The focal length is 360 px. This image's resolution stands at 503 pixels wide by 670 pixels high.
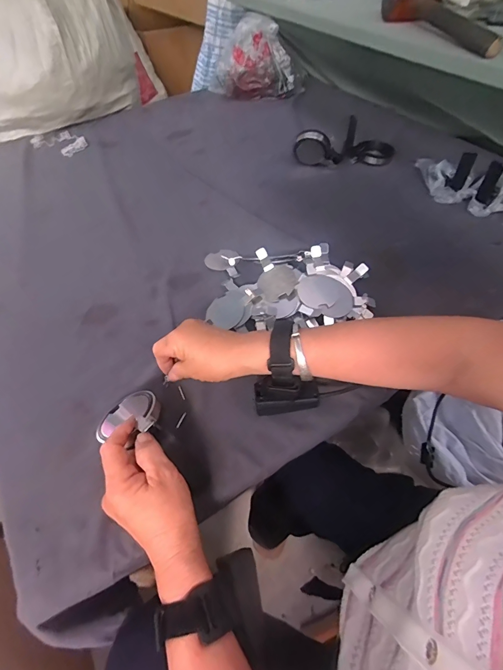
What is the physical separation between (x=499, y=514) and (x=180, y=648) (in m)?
0.244

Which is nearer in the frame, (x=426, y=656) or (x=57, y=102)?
(x=426, y=656)

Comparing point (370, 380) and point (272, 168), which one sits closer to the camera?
point (370, 380)

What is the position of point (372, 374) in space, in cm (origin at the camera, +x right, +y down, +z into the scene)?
(11.8, 3.8, 35.3)

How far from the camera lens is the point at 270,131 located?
85.5cm

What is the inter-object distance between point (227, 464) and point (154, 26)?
2225 mm

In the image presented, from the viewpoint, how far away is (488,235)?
606 mm

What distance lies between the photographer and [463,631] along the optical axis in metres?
0.203

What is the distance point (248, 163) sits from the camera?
2.654 feet

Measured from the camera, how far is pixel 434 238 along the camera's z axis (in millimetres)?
667

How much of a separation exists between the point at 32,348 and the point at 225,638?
0.403 m

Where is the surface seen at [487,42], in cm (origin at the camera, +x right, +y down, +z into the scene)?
(33.9, -42.0, 51.7)

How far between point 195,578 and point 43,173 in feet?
2.693

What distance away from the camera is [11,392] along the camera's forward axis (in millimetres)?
437

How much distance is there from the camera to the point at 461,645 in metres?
0.202

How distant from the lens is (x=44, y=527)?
355 millimetres

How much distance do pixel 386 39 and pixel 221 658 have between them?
3.250 feet

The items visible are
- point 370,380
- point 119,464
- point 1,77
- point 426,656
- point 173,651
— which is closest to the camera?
point 426,656

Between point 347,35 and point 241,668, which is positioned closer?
point 241,668

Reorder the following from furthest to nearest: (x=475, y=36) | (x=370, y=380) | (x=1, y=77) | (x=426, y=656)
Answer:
(x=1, y=77), (x=475, y=36), (x=370, y=380), (x=426, y=656)

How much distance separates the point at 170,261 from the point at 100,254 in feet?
0.429

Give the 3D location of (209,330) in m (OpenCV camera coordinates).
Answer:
(-0.046, -0.005, 0.396)

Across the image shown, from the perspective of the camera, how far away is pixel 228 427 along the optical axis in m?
0.409
